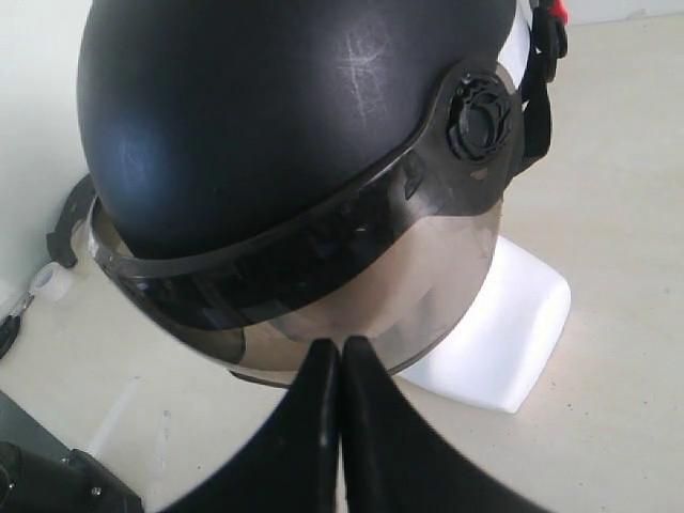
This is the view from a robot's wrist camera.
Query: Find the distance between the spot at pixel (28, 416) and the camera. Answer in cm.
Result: 71.7 centimeters
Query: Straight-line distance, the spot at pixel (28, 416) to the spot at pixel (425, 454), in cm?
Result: 80.5 centimeters
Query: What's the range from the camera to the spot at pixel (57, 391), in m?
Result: 0.716 meters
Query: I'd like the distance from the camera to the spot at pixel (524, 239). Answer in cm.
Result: 51.8 centimeters
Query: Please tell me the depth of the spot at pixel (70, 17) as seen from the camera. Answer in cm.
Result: 88.1 centimeters
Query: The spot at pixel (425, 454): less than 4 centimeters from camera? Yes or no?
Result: No
